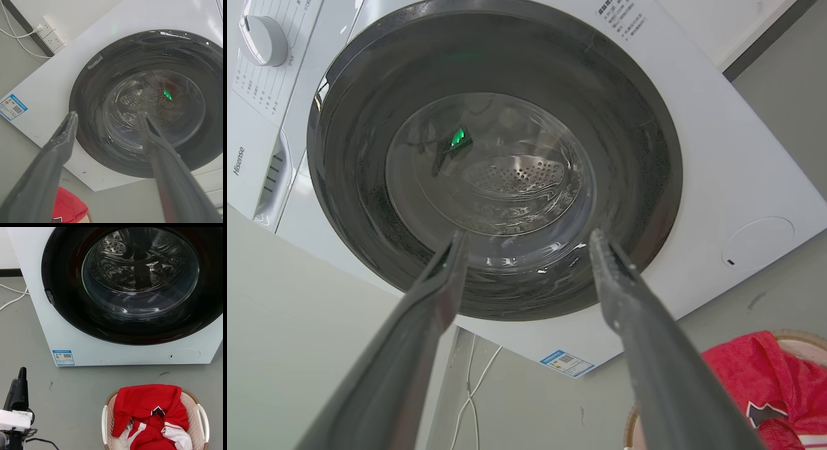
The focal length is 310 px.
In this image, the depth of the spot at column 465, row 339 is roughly 1.522 meters.
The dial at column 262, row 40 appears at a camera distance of 0.373 meters.
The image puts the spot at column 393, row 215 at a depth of 0.477 meters.
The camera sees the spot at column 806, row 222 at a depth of 0.484 meters.
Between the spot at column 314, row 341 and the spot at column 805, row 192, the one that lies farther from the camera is the spot at column 314, row 341.
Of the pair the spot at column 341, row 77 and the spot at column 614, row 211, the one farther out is the spot at column 614, row 211.
